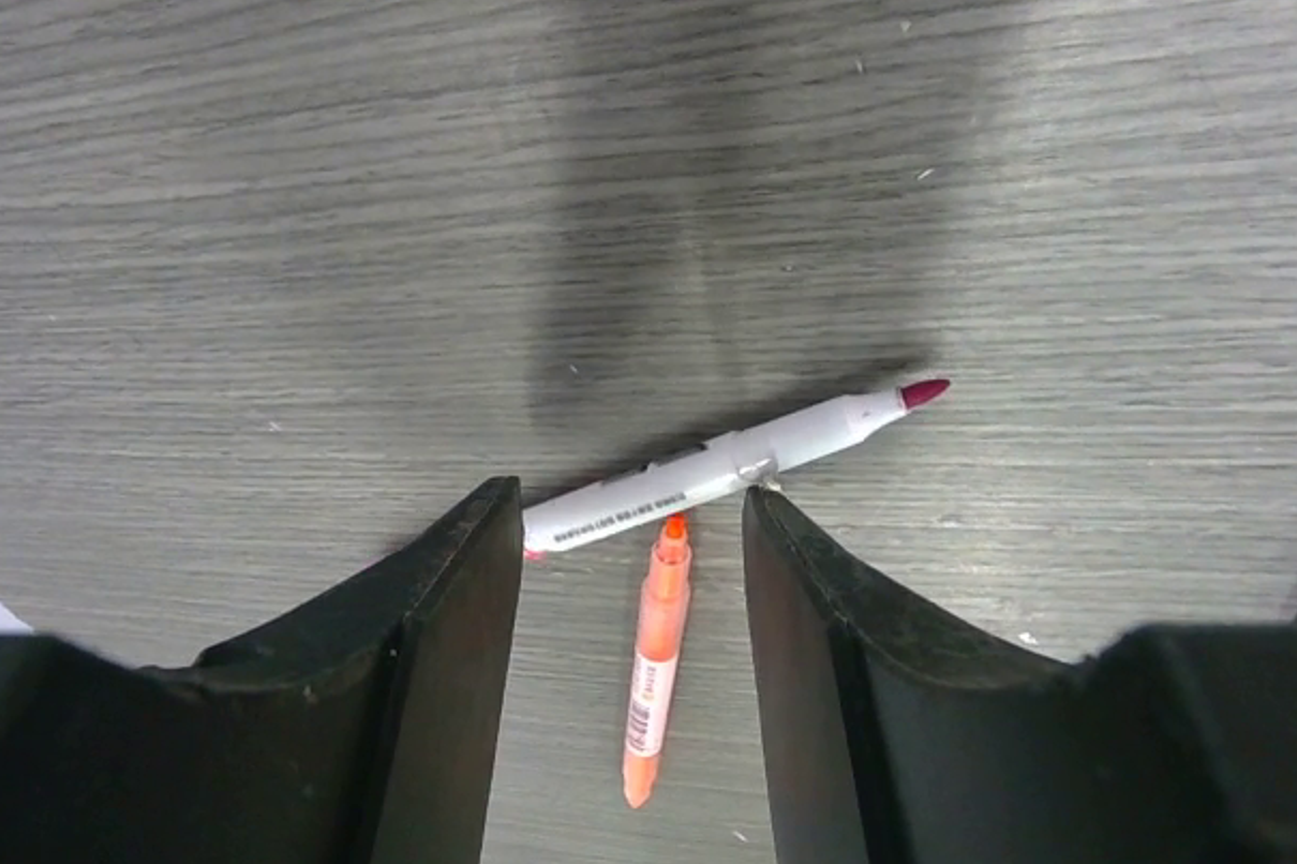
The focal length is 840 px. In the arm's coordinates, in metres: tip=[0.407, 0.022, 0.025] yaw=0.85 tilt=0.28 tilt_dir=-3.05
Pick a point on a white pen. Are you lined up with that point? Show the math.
White pen: pixel (742, 459)
Going straight down, the gripper lands at: (634, 480)
Gap right in the picture ≈ 0.019 m
Gap up in the picture ≈ 0.009 m
Picture right, in the arm's axes = (cos(yaw), sin(yaw)) = (cos(0.85), sin(0.85)) = (0.660, 0.751)
Picture up, in the arm's axes = (-sin(yaw), cos(yaw)) = (-0.751, 0.660)
Move = gap right · picture right + gap up · picture up = 0.019 · (0.660, 0.751) + 0.009 · (-0.751, 0.660) = (0.006, 0.020) m
New position = tip + move = (0.407, 0.022) + (0.006, 0.020) = (0.413, 0.042) m
Distance to move = √(0.006² + 0.020²) = 0.021 m
Lined up (within 0.02 m)? 0.021 ≥ 0.02, so no
